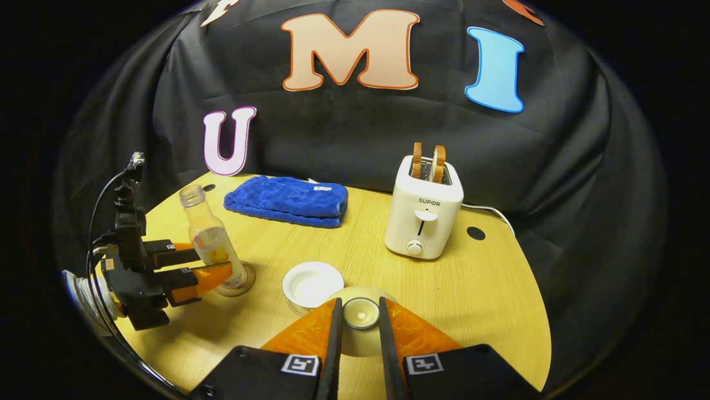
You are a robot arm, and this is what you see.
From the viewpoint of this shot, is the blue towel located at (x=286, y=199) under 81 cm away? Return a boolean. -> True
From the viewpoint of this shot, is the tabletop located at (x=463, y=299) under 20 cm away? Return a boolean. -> False
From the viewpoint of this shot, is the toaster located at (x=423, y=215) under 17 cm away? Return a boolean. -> False
